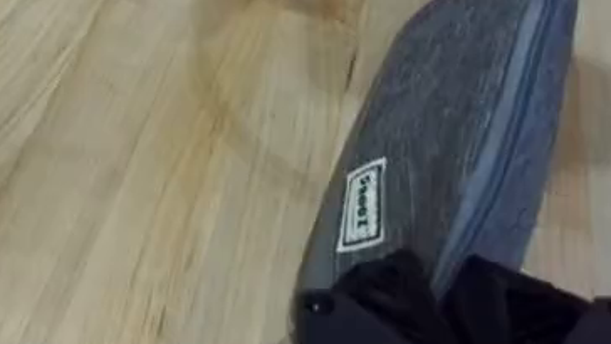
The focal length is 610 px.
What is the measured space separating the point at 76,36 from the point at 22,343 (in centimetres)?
16.1

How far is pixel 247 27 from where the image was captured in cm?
34.0

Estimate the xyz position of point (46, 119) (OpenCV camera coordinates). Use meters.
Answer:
(-0.119, -0.024, 0.279)

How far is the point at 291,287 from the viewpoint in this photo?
0.257 meters

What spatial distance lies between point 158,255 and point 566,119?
24.0 centimetres

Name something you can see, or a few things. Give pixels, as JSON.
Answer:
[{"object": "bag", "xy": [465, 114]}]

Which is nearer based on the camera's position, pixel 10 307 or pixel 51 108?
pixel 10 307

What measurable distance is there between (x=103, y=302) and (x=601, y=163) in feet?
0.878

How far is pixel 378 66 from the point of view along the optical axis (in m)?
0.344

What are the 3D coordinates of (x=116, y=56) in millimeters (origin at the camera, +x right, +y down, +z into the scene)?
(-95, -58, 310)

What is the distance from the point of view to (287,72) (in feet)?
1.075

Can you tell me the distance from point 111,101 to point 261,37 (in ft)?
0.298

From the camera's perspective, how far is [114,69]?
305mm

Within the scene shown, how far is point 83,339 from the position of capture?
22.6cm

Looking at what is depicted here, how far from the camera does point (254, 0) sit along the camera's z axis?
0.354 metres

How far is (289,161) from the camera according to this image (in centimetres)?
29.5

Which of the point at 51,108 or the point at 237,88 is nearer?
the point at 51,108
